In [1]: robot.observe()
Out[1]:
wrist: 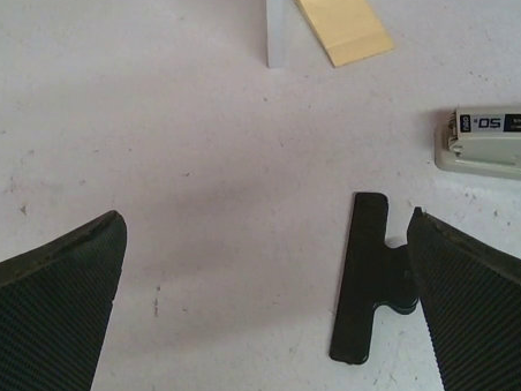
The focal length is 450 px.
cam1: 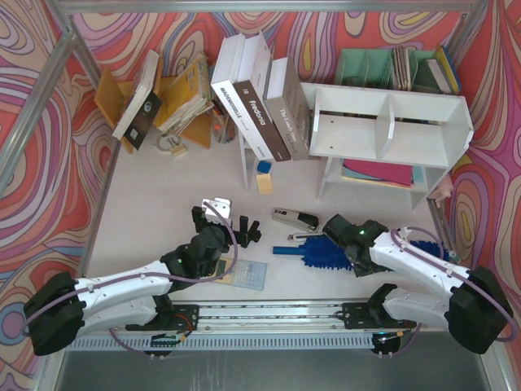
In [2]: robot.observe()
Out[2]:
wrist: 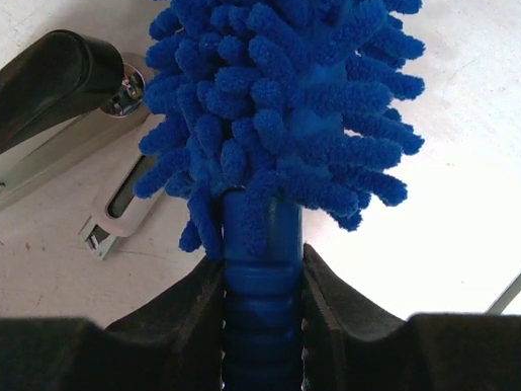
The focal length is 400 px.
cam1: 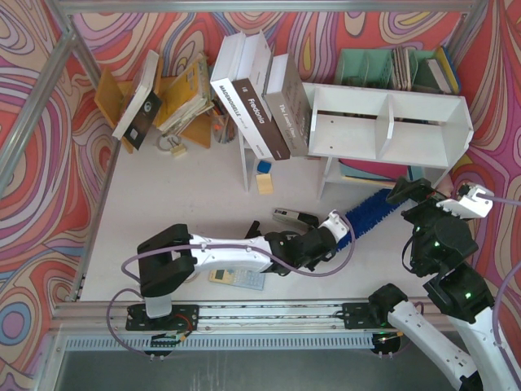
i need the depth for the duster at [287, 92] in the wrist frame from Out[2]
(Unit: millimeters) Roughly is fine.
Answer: 103 millimetres
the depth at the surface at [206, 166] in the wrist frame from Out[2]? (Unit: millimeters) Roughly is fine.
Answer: 114 millimetres
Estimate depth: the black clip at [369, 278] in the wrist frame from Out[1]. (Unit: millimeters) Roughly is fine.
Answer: 261 millimetres
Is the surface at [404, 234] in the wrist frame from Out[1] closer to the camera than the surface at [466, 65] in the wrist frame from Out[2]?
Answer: no
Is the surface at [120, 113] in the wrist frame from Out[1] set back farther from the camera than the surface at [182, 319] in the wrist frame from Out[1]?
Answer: yes
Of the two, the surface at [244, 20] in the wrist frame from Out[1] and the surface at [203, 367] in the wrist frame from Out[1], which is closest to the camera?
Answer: the surface at [203, 367] in the wrist frame from Out[1]
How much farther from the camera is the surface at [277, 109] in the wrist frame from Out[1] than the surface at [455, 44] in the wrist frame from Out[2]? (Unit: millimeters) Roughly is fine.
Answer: 116 millimetres
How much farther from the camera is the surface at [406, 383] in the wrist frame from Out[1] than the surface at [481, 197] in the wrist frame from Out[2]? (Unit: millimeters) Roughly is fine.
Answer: 45 millimetres
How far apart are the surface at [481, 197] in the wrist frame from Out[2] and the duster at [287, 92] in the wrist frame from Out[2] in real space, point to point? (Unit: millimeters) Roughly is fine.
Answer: 150 millimetres
